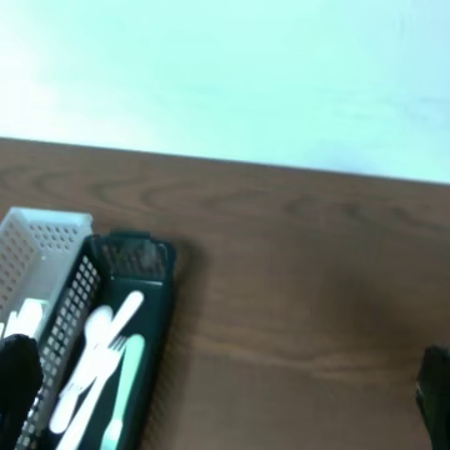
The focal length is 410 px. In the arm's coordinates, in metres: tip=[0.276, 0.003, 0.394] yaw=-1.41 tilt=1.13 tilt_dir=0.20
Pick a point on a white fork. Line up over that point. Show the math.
White fork: pixel (109, 358)
Spot straight below the gripper: below the image
Gap right in the image ≈ -0.182 m
Gap up in the image ≈ 0.161 m
Image right, in the arm's axes = (cos(yaw), sin(yaw)) = (cos(-1.41), sin(-1.41)) = (0.160, -0.987)
Image up, in the arm's axes = (-sin(yaw), cos(yaw)) = (0.987, 0.160)
Move = gap right × image right + gap up × image up = -0.182 × (0.160, -0.987) + 0.161 × (0.987, 0.160) = (0.130, 0.205) m
Target = tip + move = (0.276, 0.003) + (0.130, 0.205) = (0.406, 0.208) m
Length of the move = √(0.130² + 0.205²) = 0.243 m
Lined up to begin with (within 0.02 m)? 0.243 ≥ 0.02, so no
